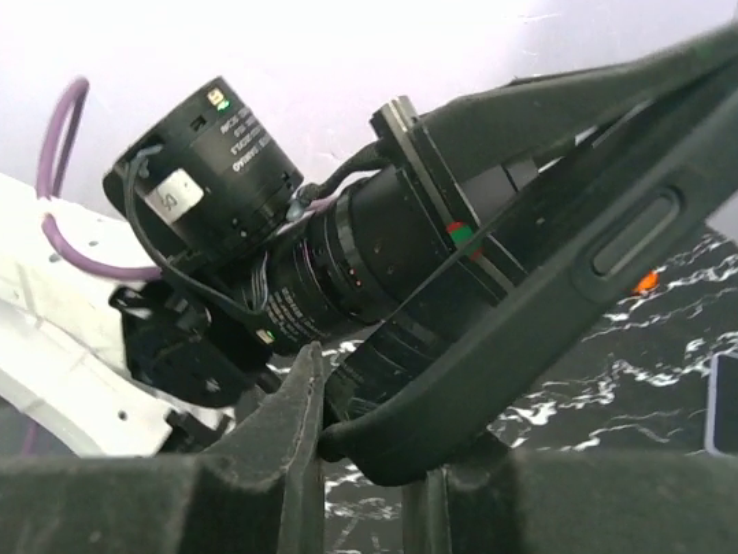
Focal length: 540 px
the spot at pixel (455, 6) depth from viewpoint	0.590 metres
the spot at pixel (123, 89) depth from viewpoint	0.544 metres
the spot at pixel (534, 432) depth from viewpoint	0.553 metres
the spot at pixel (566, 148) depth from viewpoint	0.137 metres
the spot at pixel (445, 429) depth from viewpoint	0.076 metres
